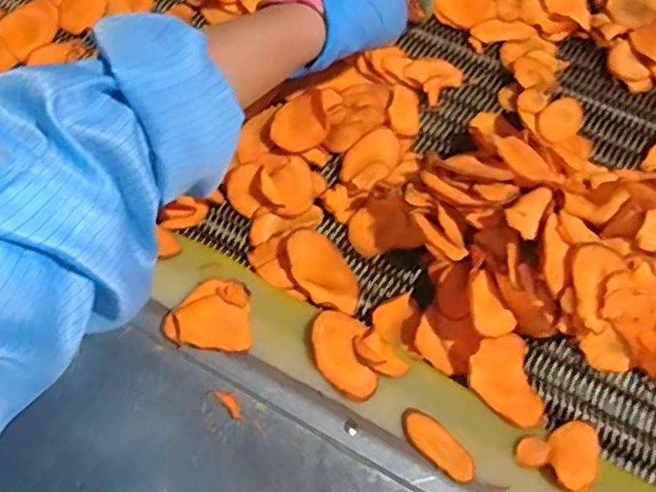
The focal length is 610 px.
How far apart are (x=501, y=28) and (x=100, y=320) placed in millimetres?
392

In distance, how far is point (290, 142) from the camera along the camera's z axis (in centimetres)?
45.9

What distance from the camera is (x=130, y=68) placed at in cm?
29.6

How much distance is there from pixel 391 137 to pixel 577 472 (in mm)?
249

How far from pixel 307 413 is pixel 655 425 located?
0.780ft

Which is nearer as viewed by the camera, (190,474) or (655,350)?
(190,474)

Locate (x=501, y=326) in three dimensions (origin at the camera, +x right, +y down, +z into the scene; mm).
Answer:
(111, 50, 421)

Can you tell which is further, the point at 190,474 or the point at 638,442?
the point at 638,442

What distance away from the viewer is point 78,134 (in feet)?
0.949

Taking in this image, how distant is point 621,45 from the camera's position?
0.507 m

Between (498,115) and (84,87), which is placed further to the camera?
(498,115)

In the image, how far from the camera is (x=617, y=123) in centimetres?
49.8

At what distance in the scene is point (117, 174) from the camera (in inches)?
12.09

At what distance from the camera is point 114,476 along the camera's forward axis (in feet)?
1.188

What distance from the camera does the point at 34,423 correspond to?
1.201ft

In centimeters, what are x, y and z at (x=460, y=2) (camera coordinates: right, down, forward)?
(11.1, -20.7, 50.9)

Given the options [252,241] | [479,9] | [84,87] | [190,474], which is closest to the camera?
[84,87]

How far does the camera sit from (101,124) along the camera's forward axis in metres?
0.298

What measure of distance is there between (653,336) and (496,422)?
12.0cm

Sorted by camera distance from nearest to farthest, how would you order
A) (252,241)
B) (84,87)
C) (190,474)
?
(84,87) < (190,474) < (252,241)

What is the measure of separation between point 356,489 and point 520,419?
0.120m

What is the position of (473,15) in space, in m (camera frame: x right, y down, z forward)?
(0.122, -0.196, 0.510)

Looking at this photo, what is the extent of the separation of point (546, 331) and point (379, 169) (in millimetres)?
159
